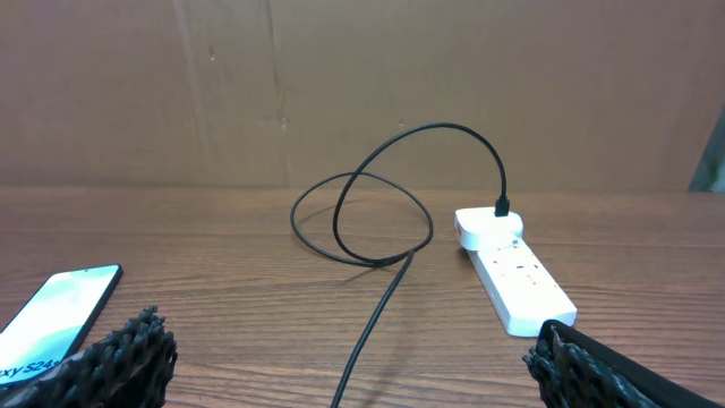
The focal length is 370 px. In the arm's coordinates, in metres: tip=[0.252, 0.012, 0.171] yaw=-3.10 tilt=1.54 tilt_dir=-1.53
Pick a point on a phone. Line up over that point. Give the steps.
Phone: pixel (43, 333)
Spot straight below the gripper: below the image
Error right in the image ≈ -0.296 m
Error up in the image ≈ 0.175 m
Image right, in the arm's axes = (cos(yaw), sin(yaw)) = (cos(-3.10), sin(-3.10)) = (-0.999, -0.042)
Image up, in the arm's axes = (-sin(yaw), cos(yaw)) = (0.042, -0.999)
Move = error right × image right + error up × image up = -0.296 × (-0.999, -0.042) + 0.175 × (0.042, -0.999) = (0.303, -0.162) m
New position = tip + move = (0.252, 0.012) + (0.303, -0.162) = (0.555, -0.150) m
Distance to move = √(0.303² + (-0.162)²) = 0.344 m
Lined up already (within 0.02 m)? 0.344 ≥ 0.02, so no
